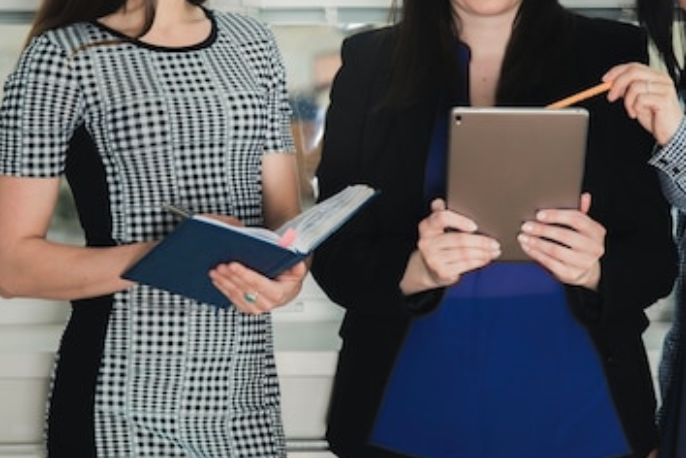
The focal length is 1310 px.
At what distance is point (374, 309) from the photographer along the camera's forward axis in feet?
5.33

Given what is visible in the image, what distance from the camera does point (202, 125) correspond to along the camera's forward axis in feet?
5.34

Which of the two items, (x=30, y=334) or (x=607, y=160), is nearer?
(x=607, y=160)

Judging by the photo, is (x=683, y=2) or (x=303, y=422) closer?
(x=683, y=2)

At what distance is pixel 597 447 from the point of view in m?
1.59

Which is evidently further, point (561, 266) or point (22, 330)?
point (22, 330)

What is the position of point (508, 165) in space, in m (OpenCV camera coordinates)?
(0.18, -0.07, 1.46)

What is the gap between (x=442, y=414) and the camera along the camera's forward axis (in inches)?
62.7

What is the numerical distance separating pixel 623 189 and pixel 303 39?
2.68ft

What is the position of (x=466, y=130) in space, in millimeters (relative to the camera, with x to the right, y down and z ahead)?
(134, -107, 1424)

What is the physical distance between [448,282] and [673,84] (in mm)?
368

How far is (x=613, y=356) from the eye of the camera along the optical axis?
160 cm

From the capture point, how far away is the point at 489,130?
143cm

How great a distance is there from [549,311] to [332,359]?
0.61 meters

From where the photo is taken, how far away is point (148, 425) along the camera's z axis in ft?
5.29

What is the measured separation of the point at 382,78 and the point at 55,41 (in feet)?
1.38

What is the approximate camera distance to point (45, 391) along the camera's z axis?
2.14 meters

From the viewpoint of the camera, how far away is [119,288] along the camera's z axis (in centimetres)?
160

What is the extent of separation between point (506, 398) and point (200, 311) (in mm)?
393

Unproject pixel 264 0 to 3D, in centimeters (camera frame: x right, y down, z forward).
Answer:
(-13, -38, 219)

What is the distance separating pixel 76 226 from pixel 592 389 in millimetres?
1070
